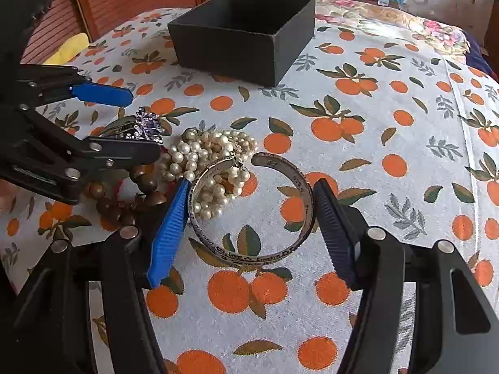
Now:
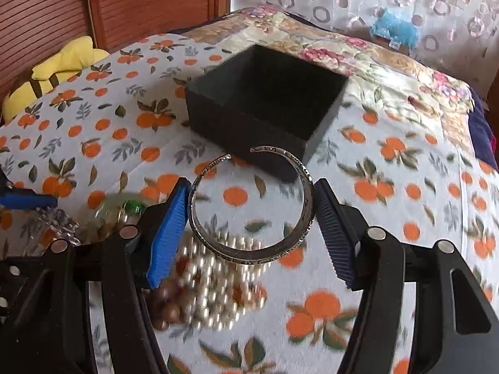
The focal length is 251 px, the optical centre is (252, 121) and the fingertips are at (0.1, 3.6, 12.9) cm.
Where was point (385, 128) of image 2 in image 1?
[362, 42]
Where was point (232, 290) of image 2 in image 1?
[219, 177]
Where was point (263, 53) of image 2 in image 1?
out of view
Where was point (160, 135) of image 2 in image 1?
[153, 75]
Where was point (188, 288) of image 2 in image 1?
[175, 177]
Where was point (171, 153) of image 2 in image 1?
[163, 84]
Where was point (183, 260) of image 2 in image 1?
[169, 154]
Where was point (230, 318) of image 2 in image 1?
[218, 205]
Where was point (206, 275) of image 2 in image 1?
[191, 160]
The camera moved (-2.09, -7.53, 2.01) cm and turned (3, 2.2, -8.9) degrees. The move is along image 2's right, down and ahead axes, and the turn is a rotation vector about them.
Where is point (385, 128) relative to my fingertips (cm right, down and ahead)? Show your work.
In image 1: (362, 42)
Lens distortion: too large to triangulate
Estimated depth ≈ 28.8 cm
Right of the camera ≈ 16.9 cm
Down from the camera ≈ 0.9 cm
Offset = (right, down, depth) − fingertips = (16.9, 0.9, 28.8) − (0.1, 3.6, 12.9) = (16.8, -2.7, 15.9) cm
Would closing now pinch that exact spot? no
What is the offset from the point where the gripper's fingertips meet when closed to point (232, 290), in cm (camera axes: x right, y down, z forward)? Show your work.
In image 1: (219, 177)
Lens distortion: too large to triangulate
Estimated depth ≈ 13.9 cm
Right of the camera ≈ -1.3 cm
Down from the camera ≈ 11.2 cm
Offset = (right, down, depth) − fingertips = (-1.3, 11.2, 13.9) − (0.1, 3.6, 12.9) = (-1.4, 7.6, 1.0) cm
Would closing now pinch that exact spot? no
